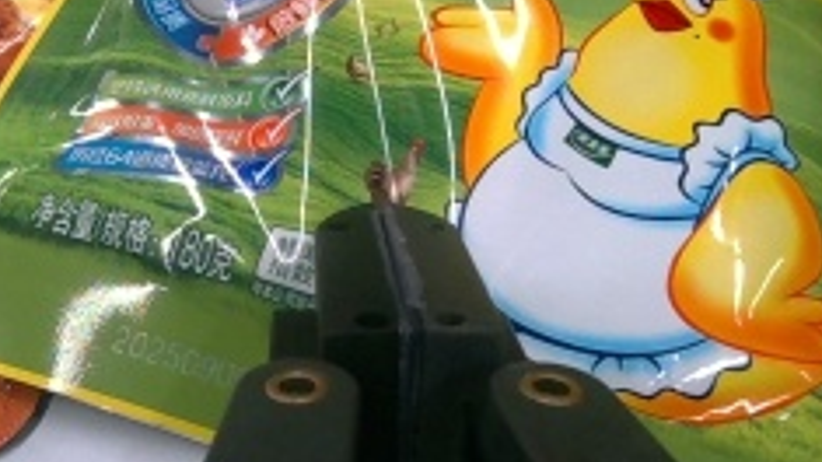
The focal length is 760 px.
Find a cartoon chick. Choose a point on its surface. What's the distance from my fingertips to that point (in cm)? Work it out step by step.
Where the fingertips would meet: pixel (397, 337), depth ≈ 11.2 cm
Cartoon chick: pixel (697, 327), depth ≈ 10.4 cm
Ahead = object depth - fingertip depth = 10.4 - 11.2 = -0.8 cm
Right of the fingertips ≈ 4.1 cm
Down from the fingertips ≈ -0.2 cm
Straight-line distance = √(ahead² + right² + down²) = √((-0.8)² + 4.1² + (-0.2)²) = 4.2 cm
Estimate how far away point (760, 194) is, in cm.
11.0
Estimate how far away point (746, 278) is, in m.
0.106
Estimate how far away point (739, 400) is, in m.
0.103
